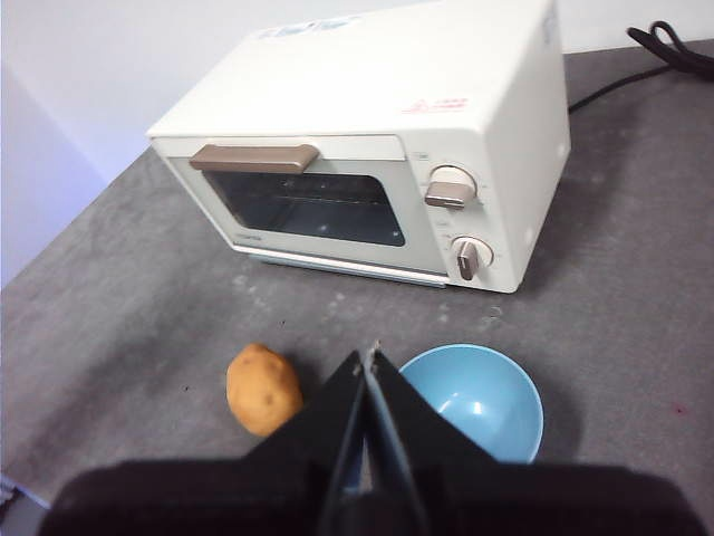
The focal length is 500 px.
As shown by the wrist cam, the gripper reaches the potato in aim by moving down.
For the TCP to aim directly at the blue bowl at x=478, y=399, the required in-plane correction is 92 mm to the right and 177 mm down.
From the hand's current position, the potato is to the left.
The approach-axis offset between the TCP and the blue bowl is 228 mm.
